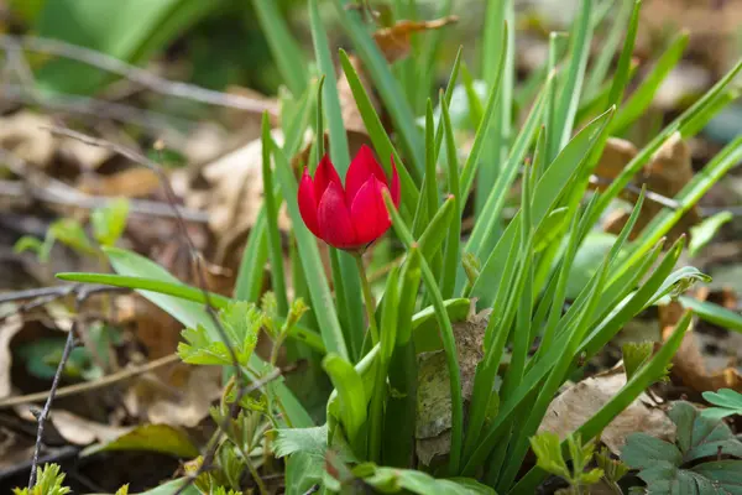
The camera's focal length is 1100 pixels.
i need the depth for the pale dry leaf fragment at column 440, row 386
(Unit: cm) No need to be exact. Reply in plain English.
Seen from the camera, the pale dry leaf fragment at column 440, row 386 lies at a depth of 41 cm.

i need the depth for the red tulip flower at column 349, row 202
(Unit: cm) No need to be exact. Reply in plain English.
Seen from the camera, the red tulip flower at column 349, row 202 lies at a depth of 38 cm.

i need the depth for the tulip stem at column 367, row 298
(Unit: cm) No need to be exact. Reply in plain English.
Seen from the camera, the tulip stem at column 367, row 298 lies at a depth of 39 cm.

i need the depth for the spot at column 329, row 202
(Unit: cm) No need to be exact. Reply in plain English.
Seen from the camera, the spot at column 329, row 202 lies at a depth of 37 cm.

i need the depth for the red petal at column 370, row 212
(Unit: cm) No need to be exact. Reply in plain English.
Seen from the camera, the red petal at column 370, row 212 lies at a depth of 37 cm.

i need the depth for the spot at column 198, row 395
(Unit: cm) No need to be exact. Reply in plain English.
Seen from the camera, the spot at column 198, row 395 lies at a depth of 52 cm.

